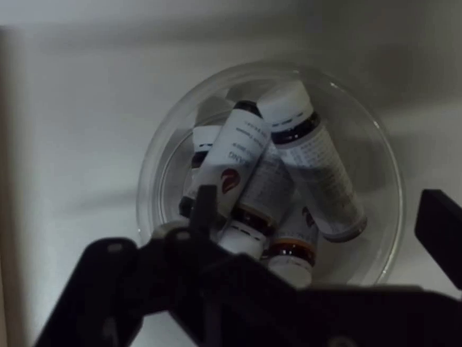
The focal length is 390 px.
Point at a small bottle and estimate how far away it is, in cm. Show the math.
Pixel: (301, 138)
Opposite edges: (274, 88), (353, 238)
Size in pixels = sqrt((353 - 274)^2 + (238 - 88)^2) = 170 px
True size ≈ 7.9 cm
Depth = focal length * true size / size in pixels = 390 * 7.9 / 170 = 18.1 cm
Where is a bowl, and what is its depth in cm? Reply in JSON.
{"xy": [355, 261], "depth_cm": 23.1}
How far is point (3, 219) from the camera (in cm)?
19.8
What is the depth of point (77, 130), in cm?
21.0
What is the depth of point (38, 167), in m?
0.20
